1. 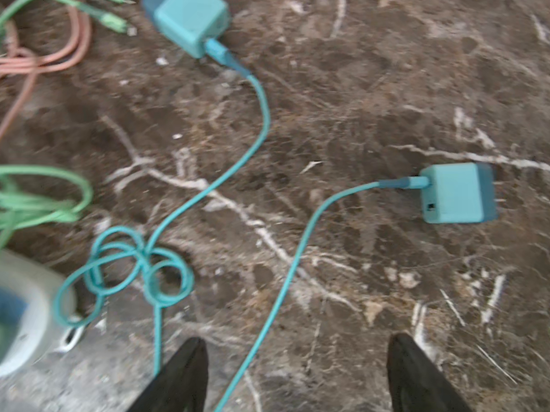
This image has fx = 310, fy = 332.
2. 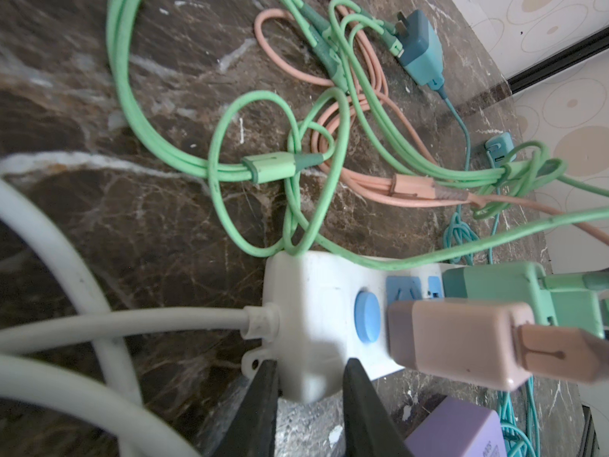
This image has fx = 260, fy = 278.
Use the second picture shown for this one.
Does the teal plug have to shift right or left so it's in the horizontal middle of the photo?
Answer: Left.
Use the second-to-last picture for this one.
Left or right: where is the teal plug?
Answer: Left.
